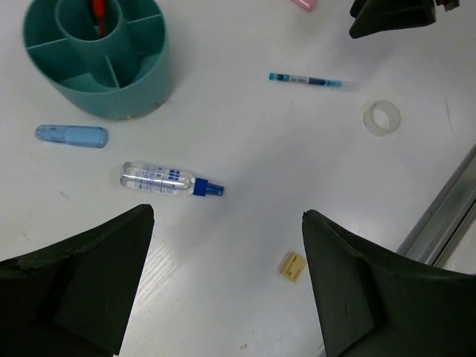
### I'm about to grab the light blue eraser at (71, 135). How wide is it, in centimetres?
~2.5cm.

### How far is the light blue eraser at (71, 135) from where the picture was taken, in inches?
~14.6in.

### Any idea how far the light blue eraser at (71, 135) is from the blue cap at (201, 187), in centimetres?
~17.8cm.

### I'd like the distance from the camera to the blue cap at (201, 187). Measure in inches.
~14.6in.

